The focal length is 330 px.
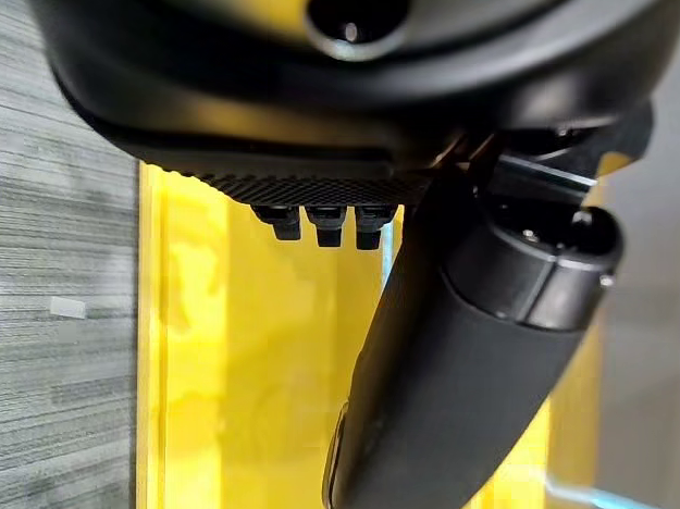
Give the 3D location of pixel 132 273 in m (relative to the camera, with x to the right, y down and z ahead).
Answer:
(-0.312, 0.029, 0.511)

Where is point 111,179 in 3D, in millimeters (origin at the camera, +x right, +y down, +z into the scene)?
(-330, -107, 497)

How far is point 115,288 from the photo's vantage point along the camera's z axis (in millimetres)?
498

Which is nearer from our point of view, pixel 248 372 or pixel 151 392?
pixel 151 392

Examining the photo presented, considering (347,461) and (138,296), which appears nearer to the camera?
(347,461)

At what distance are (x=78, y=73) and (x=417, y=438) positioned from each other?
9.1cm

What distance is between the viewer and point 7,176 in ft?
1.39

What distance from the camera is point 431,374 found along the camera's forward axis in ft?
0.21

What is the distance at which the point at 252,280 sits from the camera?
1.472 feet

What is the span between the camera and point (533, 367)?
2.34 inches

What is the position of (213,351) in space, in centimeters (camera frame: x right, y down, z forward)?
(-15.9, 12.3, 41.9)

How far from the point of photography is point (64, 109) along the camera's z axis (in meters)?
0.46

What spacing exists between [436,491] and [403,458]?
0.01m

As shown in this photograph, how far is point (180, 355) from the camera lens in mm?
393

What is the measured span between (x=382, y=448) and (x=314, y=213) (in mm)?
94

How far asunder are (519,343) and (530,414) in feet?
0.06

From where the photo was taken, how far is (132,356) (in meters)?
0.51

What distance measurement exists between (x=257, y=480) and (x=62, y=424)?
27.9 centimetres

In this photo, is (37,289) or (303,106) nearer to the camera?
(303,106)

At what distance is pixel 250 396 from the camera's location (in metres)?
0.45

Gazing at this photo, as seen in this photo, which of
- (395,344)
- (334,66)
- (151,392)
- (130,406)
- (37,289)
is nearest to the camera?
(334,66)

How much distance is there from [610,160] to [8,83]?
61.8 cm

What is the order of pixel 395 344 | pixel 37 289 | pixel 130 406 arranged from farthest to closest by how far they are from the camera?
pixel 130 406, pixel 37 289, pixel 395 344
